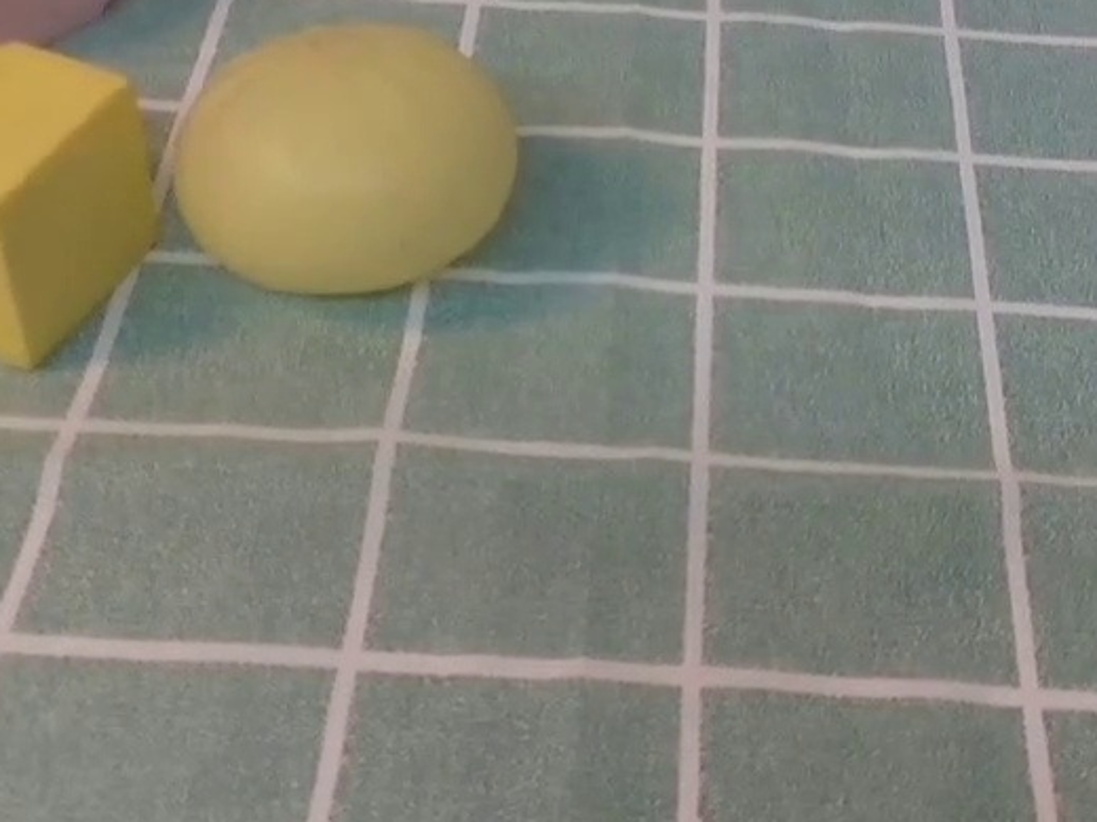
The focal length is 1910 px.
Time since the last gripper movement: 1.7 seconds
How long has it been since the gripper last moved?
It has been 1.7 seconds since the gripper last moved.

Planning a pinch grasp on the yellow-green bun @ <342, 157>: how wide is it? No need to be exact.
about 6 centimeters

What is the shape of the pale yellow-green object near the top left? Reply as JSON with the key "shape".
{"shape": "rounded, like an egg"}

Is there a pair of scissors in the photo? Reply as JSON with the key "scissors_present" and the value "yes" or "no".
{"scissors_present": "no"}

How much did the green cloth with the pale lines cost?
I can't tell from the photo how much the cloth cost.

